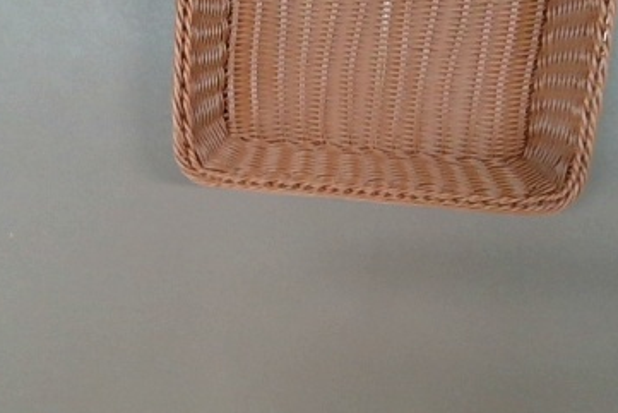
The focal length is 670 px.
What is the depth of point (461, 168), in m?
0.593
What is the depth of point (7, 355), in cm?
66.4
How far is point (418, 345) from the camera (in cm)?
64.9
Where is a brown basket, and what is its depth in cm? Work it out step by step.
Position in the image: (386, 41)
Endpoints: (176, 24), (606, 62)
Size in pixels = √((606 - 176)² + (62 - 24)²) = 432 px
Physical size ≈ 34.4 cm
Depth = focal length × physical size / size in pixels = 670 × 34.4 / 432 = 53.4 cm
